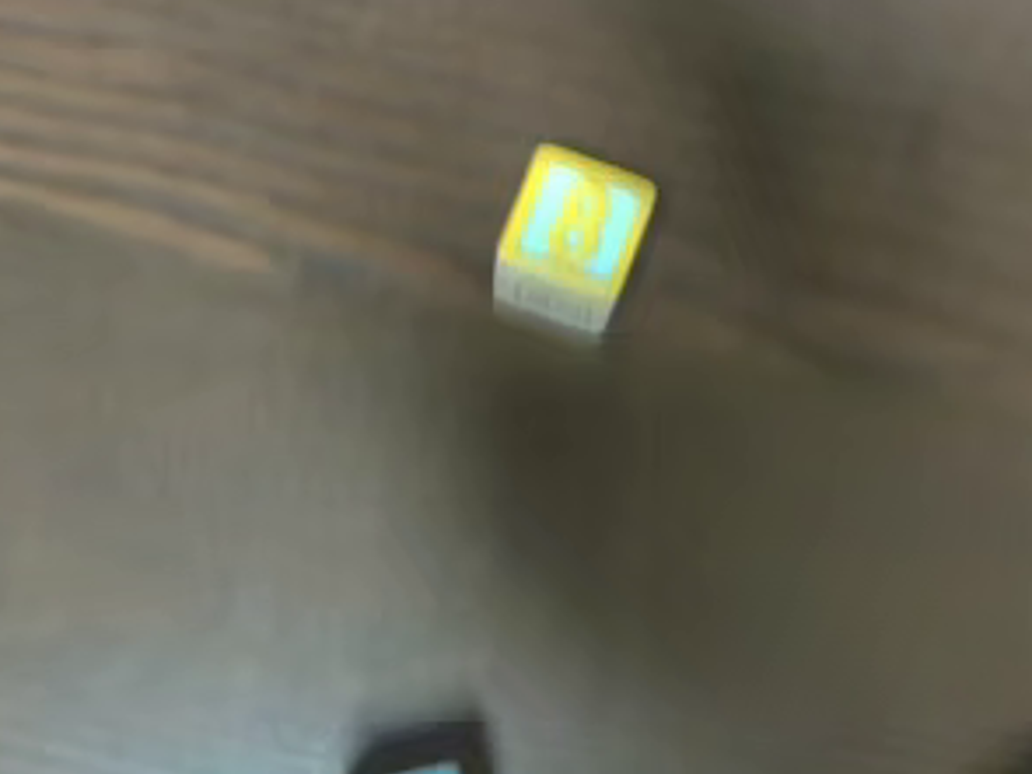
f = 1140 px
- required jaw opening for the cube located at [575, 229]: 30 millimeters.
